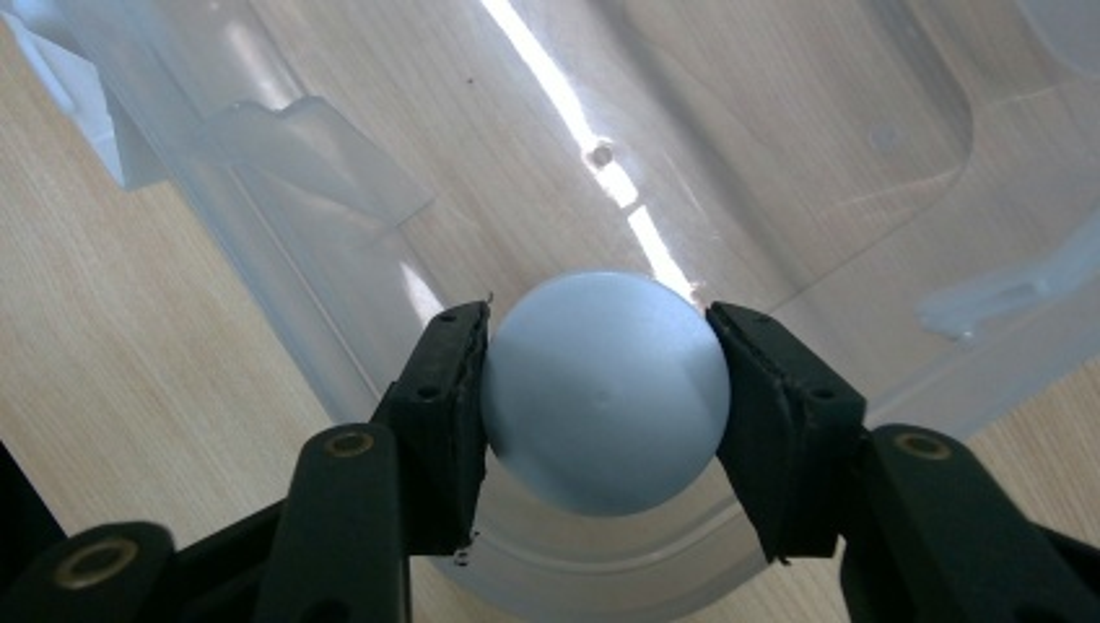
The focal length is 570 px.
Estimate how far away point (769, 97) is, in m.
0.180
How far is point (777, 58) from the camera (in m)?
0.180
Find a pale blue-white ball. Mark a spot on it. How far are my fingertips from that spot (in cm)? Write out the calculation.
Where the fingertips would meet: pixel (593, 344), depth: about 11.2 cm
Pale blue-white ball: pixel (603, 390), depth: about 8.1 cm
Ahead = object depth - fingertip depth = 8.1 - 11.2 = -3.1 cm
Right of the fingertips: about -0.1 cm
Down from the fingertips: about 0.5 cm
Total distance = sqrt(ahead^2 + right^2 + down^2) = sqrt((-3.1)^2 + (-0.1)^2 + 0.5^2) = 3.1 cm
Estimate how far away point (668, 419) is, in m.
0.081
